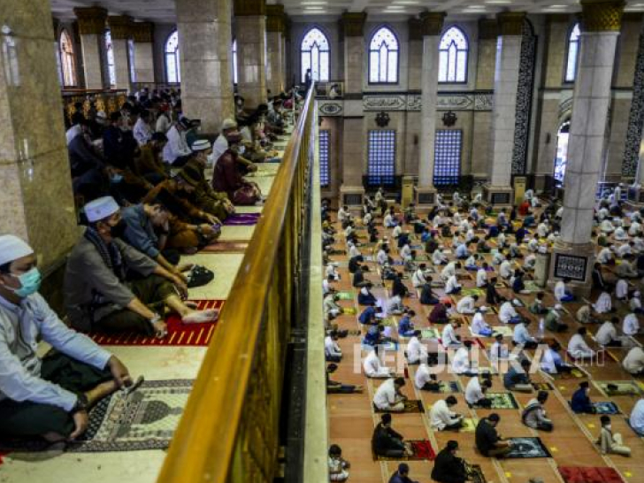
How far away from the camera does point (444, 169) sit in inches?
862

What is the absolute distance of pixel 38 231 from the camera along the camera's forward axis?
3.15 m

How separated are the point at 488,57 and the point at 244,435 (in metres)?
21.5

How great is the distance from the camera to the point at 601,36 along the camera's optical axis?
1111 centimetres

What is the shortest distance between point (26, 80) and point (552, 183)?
797 inches

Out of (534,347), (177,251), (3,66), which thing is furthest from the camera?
(534,347)

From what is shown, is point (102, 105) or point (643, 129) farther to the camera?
point (643, 129)

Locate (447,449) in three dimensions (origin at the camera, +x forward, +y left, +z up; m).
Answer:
(6.77, -1.39, -2.32)

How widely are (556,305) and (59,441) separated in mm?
11113

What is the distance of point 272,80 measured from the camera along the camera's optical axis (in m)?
16.2

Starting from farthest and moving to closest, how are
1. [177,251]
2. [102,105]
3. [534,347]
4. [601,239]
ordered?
[601,239]
[102,105]
[534,347]
[177,251]

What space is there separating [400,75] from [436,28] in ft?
9.75

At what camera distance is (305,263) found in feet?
10.9

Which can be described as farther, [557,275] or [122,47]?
[122,47]

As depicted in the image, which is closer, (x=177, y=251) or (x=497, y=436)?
(x=177, y=251)

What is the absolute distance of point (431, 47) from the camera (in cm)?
1793

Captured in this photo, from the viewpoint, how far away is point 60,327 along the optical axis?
259 cm

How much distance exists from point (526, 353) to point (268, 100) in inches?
315

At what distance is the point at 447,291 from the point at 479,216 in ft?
20.9

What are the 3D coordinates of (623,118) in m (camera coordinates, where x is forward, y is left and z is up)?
(20.49, -10.05, 4.12)

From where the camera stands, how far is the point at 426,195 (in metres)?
19.7

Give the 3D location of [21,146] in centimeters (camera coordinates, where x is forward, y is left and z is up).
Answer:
(299, 151, 48)

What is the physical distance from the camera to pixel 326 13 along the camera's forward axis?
774 inches
